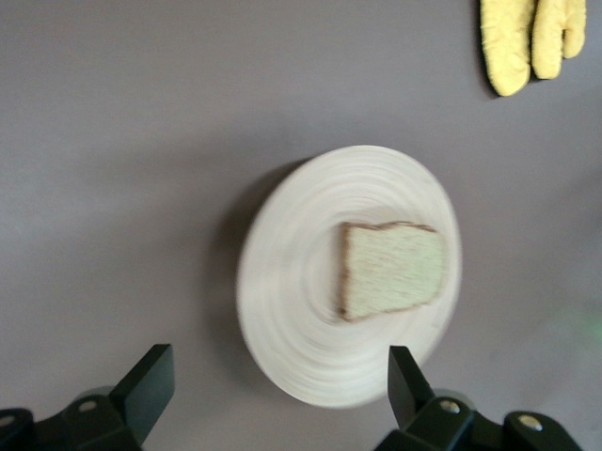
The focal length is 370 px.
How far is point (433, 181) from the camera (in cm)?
45.3
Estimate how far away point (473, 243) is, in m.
0.56
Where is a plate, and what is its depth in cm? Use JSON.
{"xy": [293, 292], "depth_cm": 40.3}
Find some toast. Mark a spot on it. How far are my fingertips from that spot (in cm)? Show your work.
Where the fingertips would meet: pixel (281, 367), depth: about 16.4 cm
Toast: pixel (394, 271), depth: about 44.5 cm
Forward = object depth - fingertip depth = 44.5 - 16.4 = 28.1 cm
Right of the fingertips: about 12.1 cm
Down from the fingertips: about -1.2 cm
Straight-line distance = sqrt(forward^2 + right^2 + down^2) = sqrt(28.1^2 + 12.1^2 + (-1.2)^2) = 30.6 cm
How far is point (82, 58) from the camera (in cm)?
30.2
